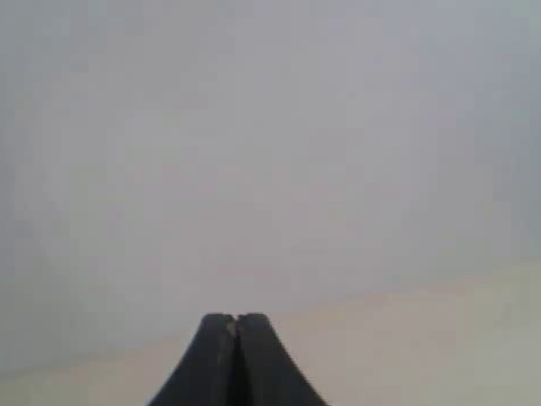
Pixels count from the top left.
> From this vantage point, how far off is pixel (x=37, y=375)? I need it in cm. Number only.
69
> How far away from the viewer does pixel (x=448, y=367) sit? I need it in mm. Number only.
554
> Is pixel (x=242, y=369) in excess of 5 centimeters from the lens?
Yes.
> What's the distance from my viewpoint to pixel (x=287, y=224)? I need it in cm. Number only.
68
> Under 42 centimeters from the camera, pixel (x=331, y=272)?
No.
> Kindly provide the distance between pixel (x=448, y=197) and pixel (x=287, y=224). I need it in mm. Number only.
193
